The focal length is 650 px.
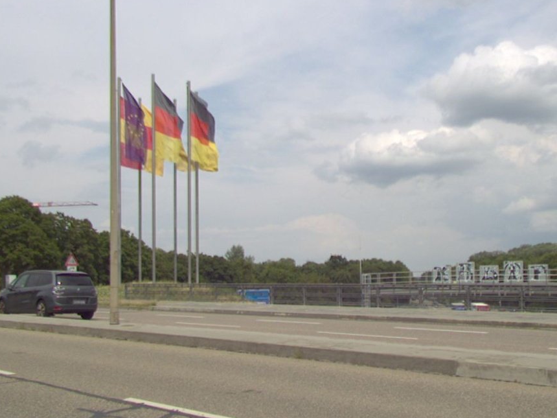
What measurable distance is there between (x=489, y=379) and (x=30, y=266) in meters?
78.1

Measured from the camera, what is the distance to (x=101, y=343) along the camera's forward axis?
46.3 ft

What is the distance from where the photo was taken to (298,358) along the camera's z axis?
10238 millimetres

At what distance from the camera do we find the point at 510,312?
2477 cm

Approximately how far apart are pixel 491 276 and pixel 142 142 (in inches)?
1331

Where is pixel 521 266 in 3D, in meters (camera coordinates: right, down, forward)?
(18.42, 4.17, 48.23)

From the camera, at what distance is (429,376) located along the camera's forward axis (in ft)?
28.1

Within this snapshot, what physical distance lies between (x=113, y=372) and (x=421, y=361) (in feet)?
16.0

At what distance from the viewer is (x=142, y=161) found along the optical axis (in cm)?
6186

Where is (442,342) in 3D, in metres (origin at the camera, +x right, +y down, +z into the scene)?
(3.90, 3.07, 15.05)

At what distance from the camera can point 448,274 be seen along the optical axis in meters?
48.8

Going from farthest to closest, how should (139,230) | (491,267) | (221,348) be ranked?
1. (139,230)
2. (491,267)
3. (221,348)

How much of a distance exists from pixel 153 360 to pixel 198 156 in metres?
51.8

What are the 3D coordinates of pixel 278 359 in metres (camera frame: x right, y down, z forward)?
(0.00, 2.42, 10.52)

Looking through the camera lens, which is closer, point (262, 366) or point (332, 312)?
point (262, 366)

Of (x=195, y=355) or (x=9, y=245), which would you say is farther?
(x=9, y=245)

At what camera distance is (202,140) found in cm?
6283

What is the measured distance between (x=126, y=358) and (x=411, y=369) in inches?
222

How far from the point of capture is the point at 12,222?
79728 mm

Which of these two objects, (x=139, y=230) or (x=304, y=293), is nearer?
(x=304, y=293)

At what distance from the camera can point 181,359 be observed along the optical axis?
11405 millimetres

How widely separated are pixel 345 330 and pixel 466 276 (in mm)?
32015

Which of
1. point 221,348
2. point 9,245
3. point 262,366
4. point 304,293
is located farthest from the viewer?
point 9,245
